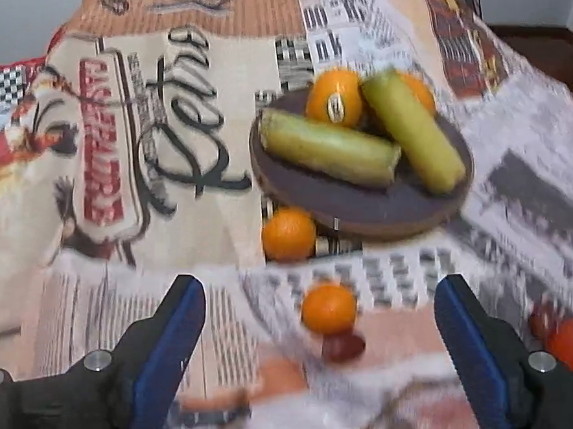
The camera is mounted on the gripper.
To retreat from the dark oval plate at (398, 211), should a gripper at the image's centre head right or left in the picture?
left
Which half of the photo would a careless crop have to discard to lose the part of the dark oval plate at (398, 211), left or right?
right
